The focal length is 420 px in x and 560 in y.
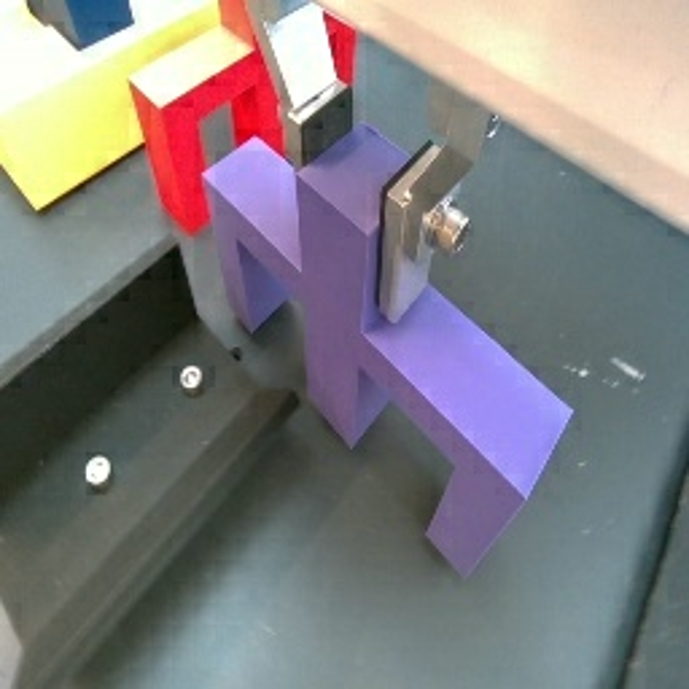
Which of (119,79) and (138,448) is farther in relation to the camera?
(119,79)

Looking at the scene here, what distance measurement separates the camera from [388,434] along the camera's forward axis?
21.3 centimetres

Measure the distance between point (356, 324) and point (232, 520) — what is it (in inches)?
3.74

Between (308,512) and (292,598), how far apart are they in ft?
0.094

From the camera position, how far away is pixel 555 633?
0.177m

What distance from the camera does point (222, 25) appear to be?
0.812ft

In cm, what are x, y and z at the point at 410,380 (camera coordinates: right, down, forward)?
(2.4, 0.9, 13.9)

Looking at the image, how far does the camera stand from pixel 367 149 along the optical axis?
0.449ft

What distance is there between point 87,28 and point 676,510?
0.374 m

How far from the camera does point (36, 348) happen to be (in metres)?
0.167

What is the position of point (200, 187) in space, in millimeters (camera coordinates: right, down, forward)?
(-82, -71, 251)

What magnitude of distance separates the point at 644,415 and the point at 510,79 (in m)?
0.220

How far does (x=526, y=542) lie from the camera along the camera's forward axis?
0.193 m

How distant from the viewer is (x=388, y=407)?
0.721 feet

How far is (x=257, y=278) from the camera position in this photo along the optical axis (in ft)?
0.703

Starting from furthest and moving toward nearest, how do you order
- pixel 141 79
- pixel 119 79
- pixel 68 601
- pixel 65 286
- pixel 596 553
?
pixel 119 79, pixel 65 286, pixel 141 79, pixel 596 553, pixel 68 601

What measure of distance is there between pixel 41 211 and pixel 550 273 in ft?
1.077

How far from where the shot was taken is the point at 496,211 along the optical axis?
0.291m

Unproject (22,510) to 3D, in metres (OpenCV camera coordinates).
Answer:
(-0.136, 0.054, 0.180)

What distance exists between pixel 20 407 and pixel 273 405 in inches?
4.03

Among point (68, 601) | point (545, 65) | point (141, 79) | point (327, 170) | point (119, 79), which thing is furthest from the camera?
point (119, 79)

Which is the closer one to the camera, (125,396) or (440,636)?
(440,636)
